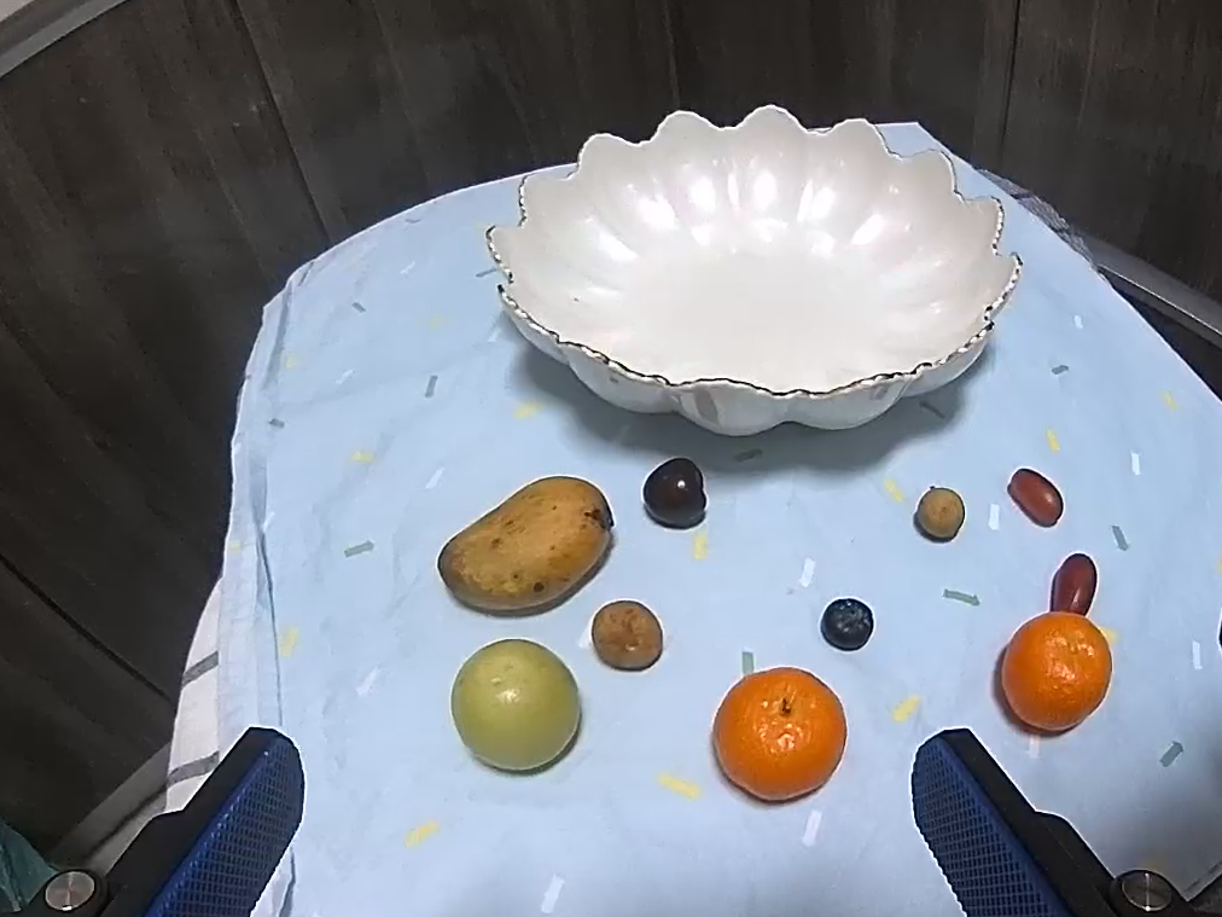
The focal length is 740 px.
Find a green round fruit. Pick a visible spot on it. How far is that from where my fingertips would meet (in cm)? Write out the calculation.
Where the fingertips would meet: pixel (606, 715), depth ~ 13.1 cm
Green round fruit: pixel (518, 707), depth ~ 24.9 cm
Forward = object depth - fingertip depth = 24.9 - 13.1 = 11.8 cm
Right of the fingertips ~ -3.1 cm
Down from the fingertips ~ 2.9 cm
Total distance = sqrt(forward**2 + right**2 + down**2) = sqrt(11.8**2 + (-3.1)**2 + 2.9**2) = 12.5 cm
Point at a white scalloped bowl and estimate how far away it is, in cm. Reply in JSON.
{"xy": [767, 271], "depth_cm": 43.1}
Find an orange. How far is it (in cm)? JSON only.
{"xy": [780, 718], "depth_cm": 23.4}
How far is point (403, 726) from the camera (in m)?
0.285
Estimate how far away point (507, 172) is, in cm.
66.4
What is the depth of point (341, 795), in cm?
26.9
